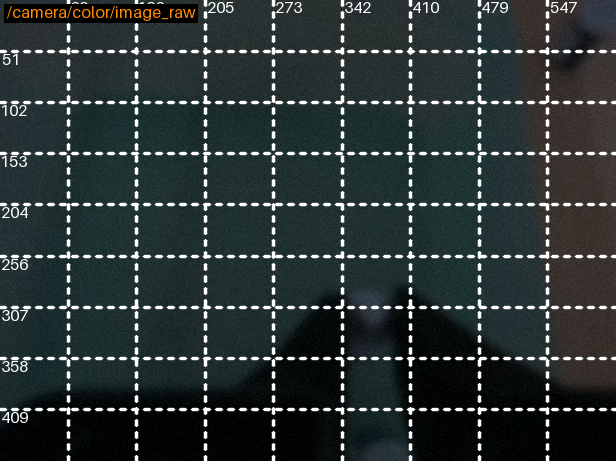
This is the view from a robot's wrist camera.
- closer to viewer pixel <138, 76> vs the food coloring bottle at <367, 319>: The food coloring bottle at <367, 319>.
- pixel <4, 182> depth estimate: 181 millimeters.
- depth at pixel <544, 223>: 181 millimeters.
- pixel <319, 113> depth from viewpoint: 196 millimeters.
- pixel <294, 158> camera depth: 188 millimeters.
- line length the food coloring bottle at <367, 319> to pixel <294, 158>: 106 millimeters.
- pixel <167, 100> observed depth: 196 millimeters.
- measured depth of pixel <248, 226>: 177 millimeters.
